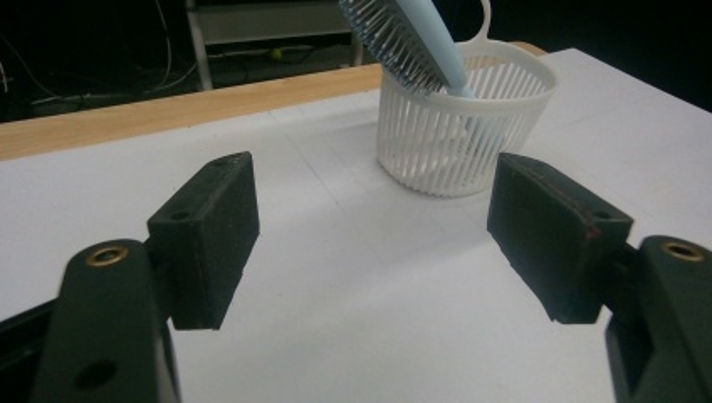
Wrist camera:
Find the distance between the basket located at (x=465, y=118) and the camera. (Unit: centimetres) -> about 25 centimetres
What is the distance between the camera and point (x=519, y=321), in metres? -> about 0.23 metres
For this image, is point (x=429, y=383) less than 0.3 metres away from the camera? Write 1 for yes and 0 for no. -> 1
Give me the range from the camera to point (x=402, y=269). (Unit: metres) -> about 0.25 metres
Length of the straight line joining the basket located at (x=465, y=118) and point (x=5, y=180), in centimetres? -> about 34 centimetres
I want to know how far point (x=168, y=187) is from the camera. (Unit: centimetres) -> about 29 centimetres
